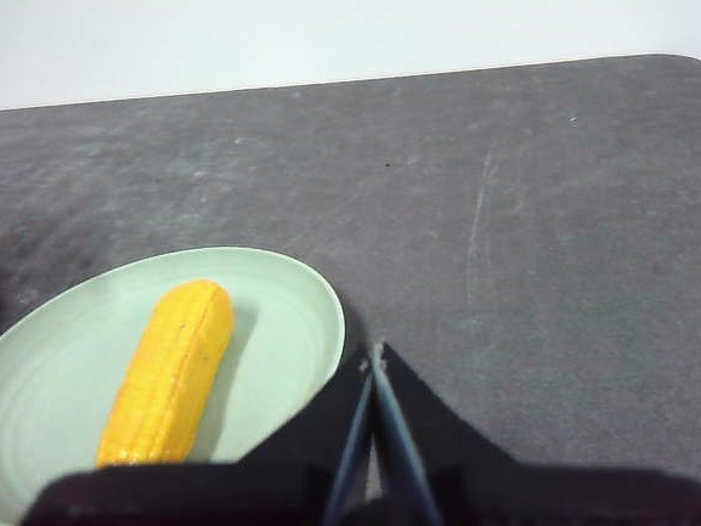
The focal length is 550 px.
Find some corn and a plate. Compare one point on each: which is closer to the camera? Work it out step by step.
Corn: at (158, 411), depth ≈ 24.0 cm
Plate: at (50, 375), depth ≈ 31.3 cm
Compare the depths: 24.0 < 31.3
Closer: corn
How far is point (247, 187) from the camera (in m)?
0.508
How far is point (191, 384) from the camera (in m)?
0.262
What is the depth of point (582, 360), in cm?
28.9
